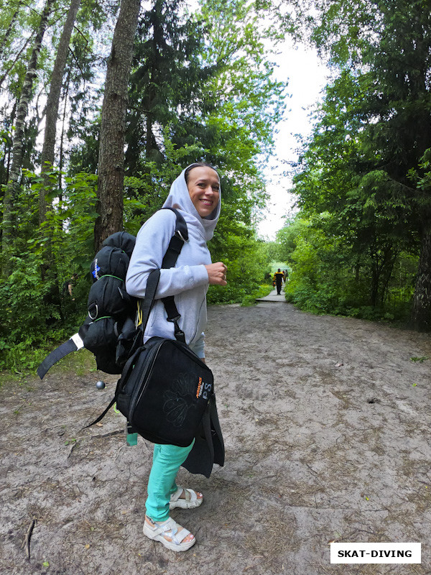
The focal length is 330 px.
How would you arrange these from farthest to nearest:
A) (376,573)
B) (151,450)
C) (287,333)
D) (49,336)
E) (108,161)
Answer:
(287,333)
(49,336)
(108,161)
(151,450)
(376,573)

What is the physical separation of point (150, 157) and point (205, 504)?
30.3 feet

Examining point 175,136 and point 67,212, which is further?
point 175,136

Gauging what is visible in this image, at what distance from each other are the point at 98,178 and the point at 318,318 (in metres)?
7.22

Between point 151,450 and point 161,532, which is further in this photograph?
point 151,450

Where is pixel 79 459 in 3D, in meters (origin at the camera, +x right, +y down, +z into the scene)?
(-1.14, 1.44, 2.72)

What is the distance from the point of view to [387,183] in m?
7.00

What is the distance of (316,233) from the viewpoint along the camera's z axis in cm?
1405

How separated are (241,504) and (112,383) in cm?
279

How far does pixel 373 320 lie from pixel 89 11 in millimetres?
13548

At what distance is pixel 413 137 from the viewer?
7305mm

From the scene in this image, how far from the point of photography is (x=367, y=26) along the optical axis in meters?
7.90

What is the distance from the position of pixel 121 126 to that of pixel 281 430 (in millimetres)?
4935

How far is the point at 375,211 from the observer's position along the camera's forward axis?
7.44 m

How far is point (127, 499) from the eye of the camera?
2.27 m

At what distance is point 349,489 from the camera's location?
2389mm

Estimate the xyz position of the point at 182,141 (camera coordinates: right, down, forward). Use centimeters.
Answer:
(-100, -438, 976)

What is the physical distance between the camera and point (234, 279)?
17141mm

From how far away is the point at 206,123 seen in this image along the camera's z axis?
10719 mm

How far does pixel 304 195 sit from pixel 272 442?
9.04 metres

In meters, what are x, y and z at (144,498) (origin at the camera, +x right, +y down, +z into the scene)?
(-0.49, 1.47, 2.28)

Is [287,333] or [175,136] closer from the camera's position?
[287,333]

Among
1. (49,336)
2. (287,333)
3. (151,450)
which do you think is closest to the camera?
(151,450)
